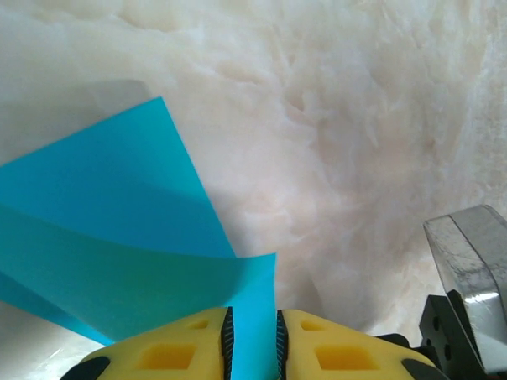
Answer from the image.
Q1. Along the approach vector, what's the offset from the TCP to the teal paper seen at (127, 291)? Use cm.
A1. 1.6 centimetres

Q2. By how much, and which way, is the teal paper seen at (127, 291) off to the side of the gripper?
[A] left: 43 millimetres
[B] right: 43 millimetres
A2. [A] left: 43 millimetres

